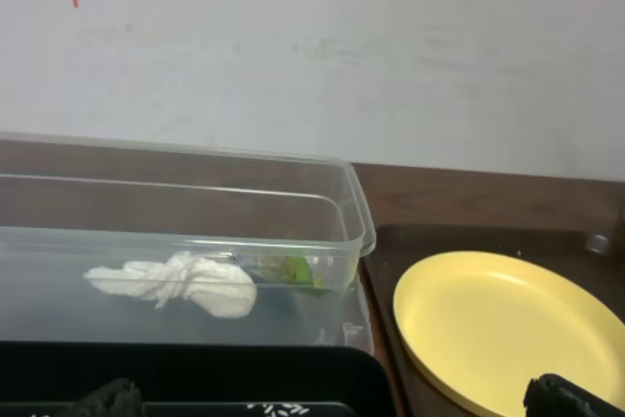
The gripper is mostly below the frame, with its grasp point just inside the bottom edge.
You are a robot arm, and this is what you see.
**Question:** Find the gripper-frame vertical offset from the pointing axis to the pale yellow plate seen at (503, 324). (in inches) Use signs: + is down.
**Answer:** +5.9

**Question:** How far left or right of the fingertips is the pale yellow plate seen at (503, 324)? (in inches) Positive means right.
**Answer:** +5.5

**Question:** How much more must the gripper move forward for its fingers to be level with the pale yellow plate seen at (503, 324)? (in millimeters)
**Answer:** 228

